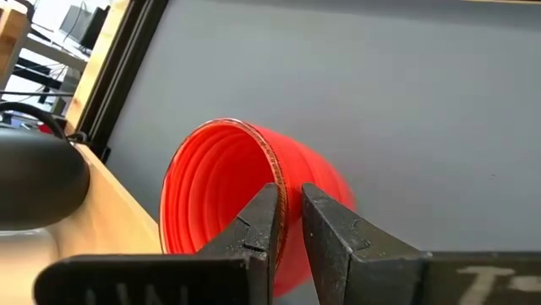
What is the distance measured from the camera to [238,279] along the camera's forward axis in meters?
0.03

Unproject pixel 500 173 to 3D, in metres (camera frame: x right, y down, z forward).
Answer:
(0.145, 0.014, 0.171)

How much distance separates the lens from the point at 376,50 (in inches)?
9.38

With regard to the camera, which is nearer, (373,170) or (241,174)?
(241,174)

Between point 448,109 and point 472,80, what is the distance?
2.5 cm

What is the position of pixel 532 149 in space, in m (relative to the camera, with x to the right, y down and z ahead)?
(0.160, -0.001, 0.166)

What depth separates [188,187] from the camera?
0.17 m

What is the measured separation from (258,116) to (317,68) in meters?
0.08

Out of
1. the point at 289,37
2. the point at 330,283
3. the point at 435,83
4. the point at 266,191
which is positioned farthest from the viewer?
the point at 289,37

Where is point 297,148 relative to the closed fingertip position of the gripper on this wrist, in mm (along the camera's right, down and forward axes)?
(4, -20, 35)

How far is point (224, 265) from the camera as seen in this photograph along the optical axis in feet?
0.11

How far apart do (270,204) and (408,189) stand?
15.2 cm

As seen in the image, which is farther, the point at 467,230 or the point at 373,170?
the point at 373,170

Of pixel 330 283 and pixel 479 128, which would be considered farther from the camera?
pixel 479 128

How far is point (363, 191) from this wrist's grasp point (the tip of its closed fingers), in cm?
12.4

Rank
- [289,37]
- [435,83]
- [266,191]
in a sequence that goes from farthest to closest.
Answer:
1. [289,37]
2. [435,83]
3. [266,191]

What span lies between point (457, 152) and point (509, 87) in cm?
5.2

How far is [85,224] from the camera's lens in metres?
0.32

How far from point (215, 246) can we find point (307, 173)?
0.08m

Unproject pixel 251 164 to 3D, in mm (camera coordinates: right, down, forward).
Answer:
(-11, 9, 176)

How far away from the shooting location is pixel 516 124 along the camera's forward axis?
17.3 cm

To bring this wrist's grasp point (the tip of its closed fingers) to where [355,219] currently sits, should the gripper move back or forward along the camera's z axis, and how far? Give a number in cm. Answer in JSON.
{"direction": "back", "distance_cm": 3.4}

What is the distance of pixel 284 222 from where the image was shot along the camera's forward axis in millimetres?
104

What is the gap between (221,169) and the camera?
6.81 inches

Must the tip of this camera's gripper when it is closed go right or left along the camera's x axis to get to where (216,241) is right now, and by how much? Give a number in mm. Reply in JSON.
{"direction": "left", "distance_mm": 22}

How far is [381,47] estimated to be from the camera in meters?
0.24
